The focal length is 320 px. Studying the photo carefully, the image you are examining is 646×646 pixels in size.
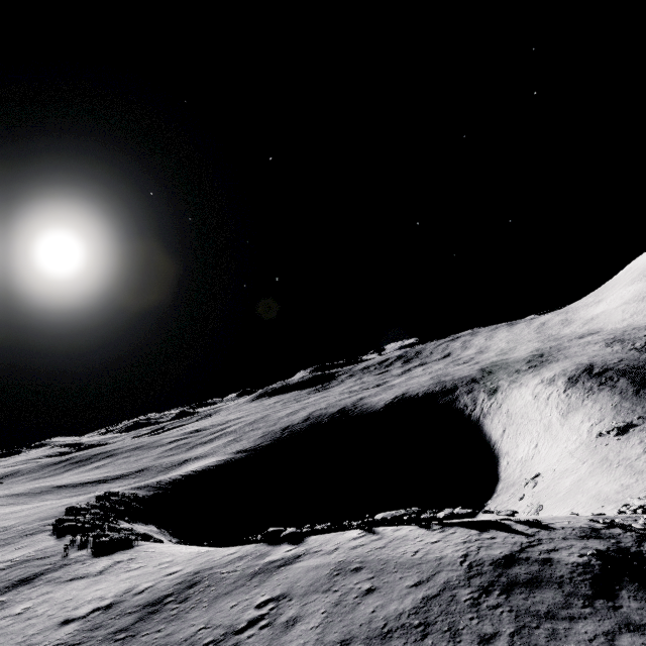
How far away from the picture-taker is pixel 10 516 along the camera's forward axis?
152 feet

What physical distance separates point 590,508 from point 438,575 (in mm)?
34848

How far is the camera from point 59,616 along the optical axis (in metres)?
16.1

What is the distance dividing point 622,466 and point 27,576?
61.8 m

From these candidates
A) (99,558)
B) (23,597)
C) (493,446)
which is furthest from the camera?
(493,446)

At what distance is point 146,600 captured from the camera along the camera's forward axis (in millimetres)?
15539

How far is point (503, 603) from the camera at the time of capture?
34.7 ft

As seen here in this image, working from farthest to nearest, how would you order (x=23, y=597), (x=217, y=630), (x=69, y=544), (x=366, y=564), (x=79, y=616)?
1. (x=69, y=544)
2. (x=23, y=597)
3. (x=79, y=616)
4. (x=366, y=564)
5. (x=217, y=630)

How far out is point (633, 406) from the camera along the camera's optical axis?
168 feet

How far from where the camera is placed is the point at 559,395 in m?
64.1

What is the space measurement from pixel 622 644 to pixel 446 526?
27.2 ft

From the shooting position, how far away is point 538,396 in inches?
2689

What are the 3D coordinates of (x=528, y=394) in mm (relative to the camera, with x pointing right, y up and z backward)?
(45470, -15752, -71500)

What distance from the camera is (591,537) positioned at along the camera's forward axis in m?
14.5

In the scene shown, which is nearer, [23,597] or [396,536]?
[396,536]

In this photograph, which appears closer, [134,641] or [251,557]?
[134,641]

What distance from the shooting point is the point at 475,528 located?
626 inches

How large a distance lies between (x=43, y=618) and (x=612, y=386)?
77.8 meters

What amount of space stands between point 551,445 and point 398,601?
59522mm

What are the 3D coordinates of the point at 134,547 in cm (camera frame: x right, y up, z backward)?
(-1591, -1898, -2730)

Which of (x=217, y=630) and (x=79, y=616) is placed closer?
(x=217, y=630)

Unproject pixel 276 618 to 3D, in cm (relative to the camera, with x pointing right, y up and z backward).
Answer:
(-175, -1101, -1205)

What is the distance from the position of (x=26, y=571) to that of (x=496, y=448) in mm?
73641
